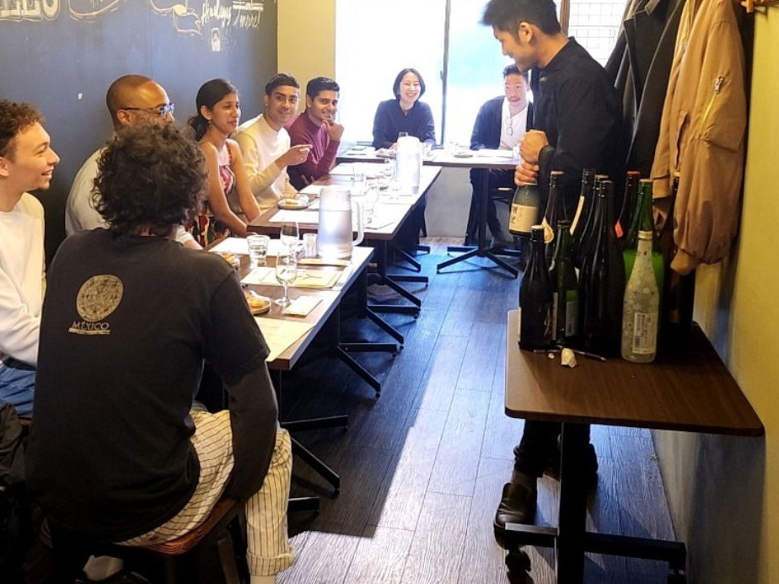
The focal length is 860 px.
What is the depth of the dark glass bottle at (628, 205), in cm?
213.3
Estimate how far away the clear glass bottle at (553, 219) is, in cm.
223.0
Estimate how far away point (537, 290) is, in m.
2.086
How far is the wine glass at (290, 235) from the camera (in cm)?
286.7
